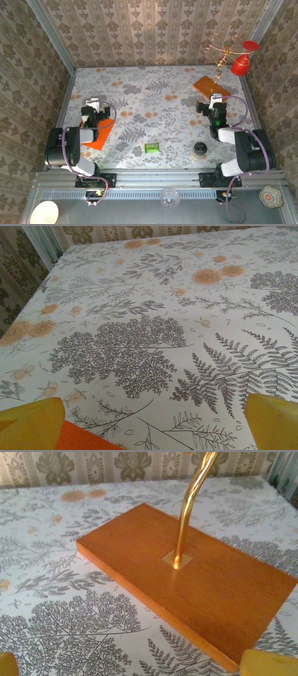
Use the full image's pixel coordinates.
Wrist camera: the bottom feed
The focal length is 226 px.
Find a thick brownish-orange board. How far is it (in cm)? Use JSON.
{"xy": [194, 582], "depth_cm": 22.5}
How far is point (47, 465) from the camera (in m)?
0.403
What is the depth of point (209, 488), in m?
0.387
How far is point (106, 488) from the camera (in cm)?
39.2
